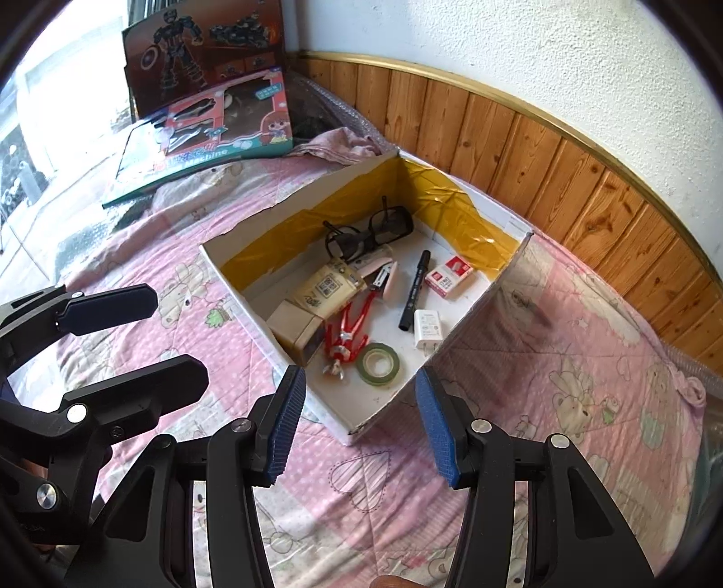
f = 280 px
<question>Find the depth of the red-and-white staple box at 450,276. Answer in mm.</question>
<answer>Looks like 368 mm.</answer>
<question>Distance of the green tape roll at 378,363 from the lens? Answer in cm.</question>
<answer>Looks like 30.6 cm.</answer>
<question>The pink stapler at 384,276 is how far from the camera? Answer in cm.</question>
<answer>It's roughly 35.5 cm from the lens.</answer>
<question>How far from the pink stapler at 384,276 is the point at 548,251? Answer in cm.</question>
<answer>That's roughly 34.0 cm.</answer>
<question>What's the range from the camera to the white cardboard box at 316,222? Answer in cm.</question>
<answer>Estimated at 35.3 cm.</answer>
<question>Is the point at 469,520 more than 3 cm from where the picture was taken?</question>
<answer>Yes.</answer>
